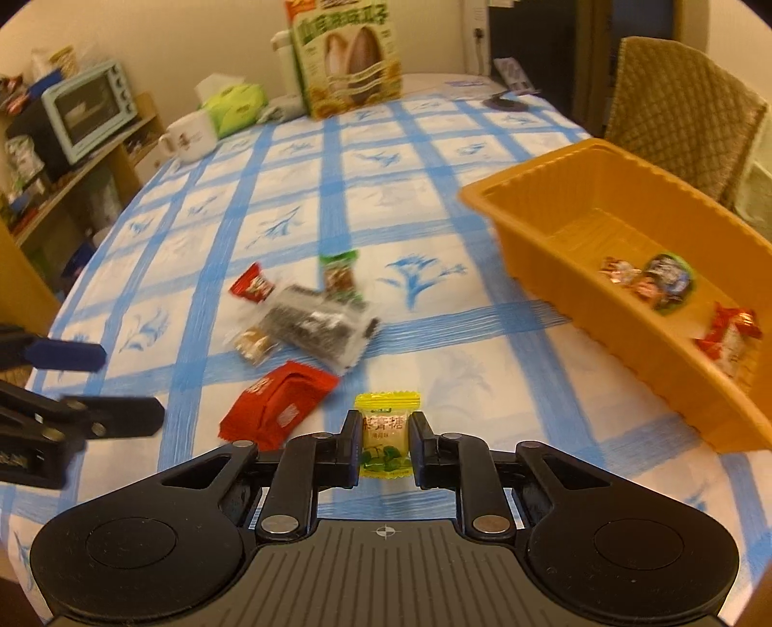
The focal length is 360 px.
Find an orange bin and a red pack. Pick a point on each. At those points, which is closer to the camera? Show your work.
Orange bin: at (588, 201), depth ≈ 29.4 cm
Red pack: at (266, 412), depth ≈ 18.1 cm
Comparison: 18.1 < 29.4
Closer: red pack
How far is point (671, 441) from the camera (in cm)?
15.9
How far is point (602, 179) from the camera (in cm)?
28.4
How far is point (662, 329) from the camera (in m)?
0.134
